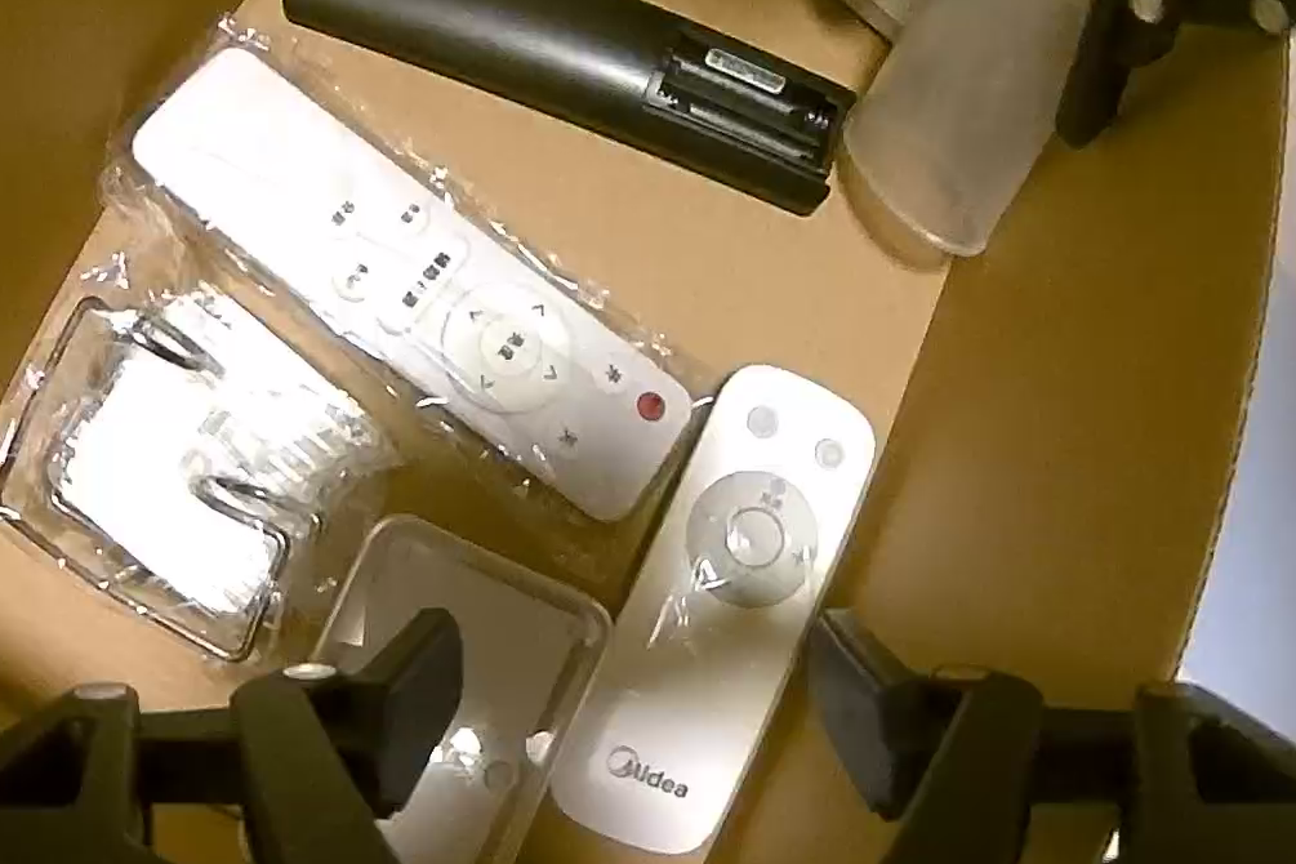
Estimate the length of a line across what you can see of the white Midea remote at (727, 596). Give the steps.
Real span ≈ 11.9 cm
Opposite edges: (614, 843), (823, 388)
Span in pixels = √((823 - 614)² + (843 - 388)²) = 501 px
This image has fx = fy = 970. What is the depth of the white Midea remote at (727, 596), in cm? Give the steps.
Depth = focal length · real span / span in pixels = 970 · 11.9 / 501 = 23.0 cm
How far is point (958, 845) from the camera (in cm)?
6.7
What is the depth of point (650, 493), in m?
0.230
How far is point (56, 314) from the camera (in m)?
0.204
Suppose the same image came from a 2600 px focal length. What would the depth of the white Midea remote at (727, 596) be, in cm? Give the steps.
Depth = focal length · real span / span in pixels = 2600 · 11.9 / 501 = 61.8 cm
